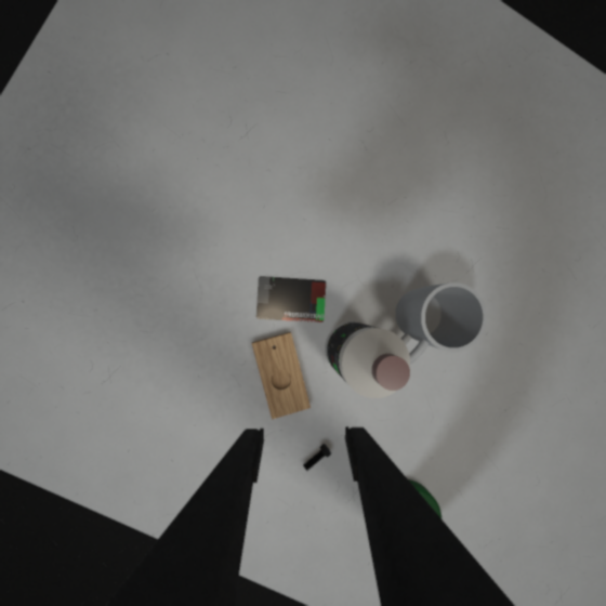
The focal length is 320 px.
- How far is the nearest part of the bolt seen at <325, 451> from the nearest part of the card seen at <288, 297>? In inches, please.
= 6.0
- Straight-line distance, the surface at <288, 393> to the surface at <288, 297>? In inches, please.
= 4.7
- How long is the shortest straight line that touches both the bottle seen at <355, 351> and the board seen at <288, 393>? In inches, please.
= 1.4
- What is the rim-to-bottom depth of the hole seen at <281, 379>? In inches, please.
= 0.3
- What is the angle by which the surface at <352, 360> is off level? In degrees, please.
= 52
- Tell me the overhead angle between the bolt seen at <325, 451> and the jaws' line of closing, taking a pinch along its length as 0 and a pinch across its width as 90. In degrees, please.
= 37
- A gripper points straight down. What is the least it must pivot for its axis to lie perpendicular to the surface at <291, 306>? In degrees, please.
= 0
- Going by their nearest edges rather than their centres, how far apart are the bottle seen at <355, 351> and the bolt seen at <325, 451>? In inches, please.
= 3.5
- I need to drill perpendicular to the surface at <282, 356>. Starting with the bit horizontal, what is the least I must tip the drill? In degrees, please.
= 90
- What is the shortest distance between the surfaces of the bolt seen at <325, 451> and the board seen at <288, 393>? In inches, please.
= 2.0
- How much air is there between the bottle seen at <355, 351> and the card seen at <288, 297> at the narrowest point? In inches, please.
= 0.6
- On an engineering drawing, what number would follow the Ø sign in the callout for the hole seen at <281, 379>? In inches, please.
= 1.0
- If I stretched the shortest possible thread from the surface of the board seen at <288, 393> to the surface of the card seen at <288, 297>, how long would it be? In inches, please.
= 0.5
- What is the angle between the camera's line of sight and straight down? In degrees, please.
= 6
